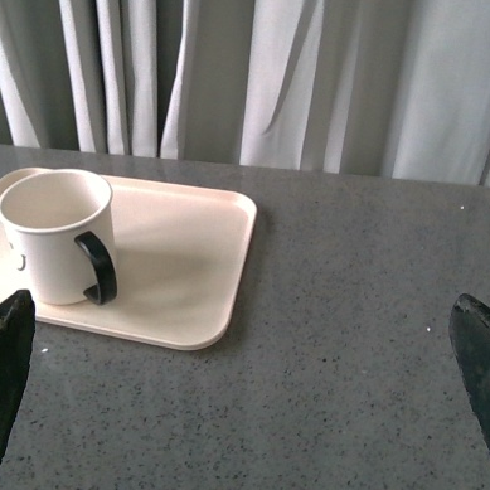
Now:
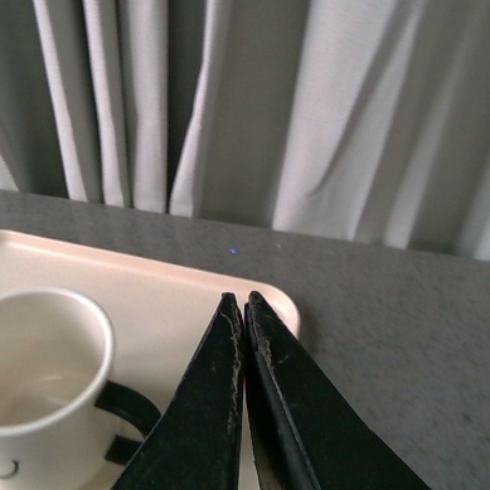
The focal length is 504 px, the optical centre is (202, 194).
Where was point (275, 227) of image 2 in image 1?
[241, 163]
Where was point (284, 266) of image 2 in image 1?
[247, 186]
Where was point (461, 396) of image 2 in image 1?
[370, 251]
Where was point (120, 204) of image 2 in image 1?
[121, 152]
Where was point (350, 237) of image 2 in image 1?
[297, 167]
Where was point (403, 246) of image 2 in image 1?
[337, 171]
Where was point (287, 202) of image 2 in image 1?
[249, 141]
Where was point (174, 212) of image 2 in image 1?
[164, 156]
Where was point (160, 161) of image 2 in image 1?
[152, 114]
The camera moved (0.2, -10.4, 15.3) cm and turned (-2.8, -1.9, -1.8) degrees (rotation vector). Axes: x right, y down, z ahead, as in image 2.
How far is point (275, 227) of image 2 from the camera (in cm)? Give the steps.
In image 1: (241, 163)
Lens distortion: small
With the camera's turn undone = (241, 163) rotated by (2.8, 1.9, 1.8) degrees = (259, 140)
Disparity in y = 140 - 227 = -87 px
Pixels from centre = 140 - 194 = -54 px
Depth = (focal length · move down - pixels from centre · move ahead) / disparity = (504 · (-10.4) - (-54) · 15.3) / (-87) = (-5241.6 - (-826.2)) / (-87) = -4415.4 / (-87) = 50.8 cm
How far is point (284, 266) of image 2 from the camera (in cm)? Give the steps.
In image 1: (247, 186)
Lens distortion: small
With the camera's turn undone = (247, 186) rotated by (2.8, 1.9, 1.8) degrees = (265, 163)
Disparity in y = 163 - 266 = -103 px
Pixels from centre = 163 - 194 = -31 px
Depth = (focal length · move down - pixels from centre · move ahead) / disparity = (504 · (-10.4) - (-31) · 15.3) / (-103) = (-5241.6 - (-474.3)) / (-103) = -4767.3 / (-103) = 46.3 cm
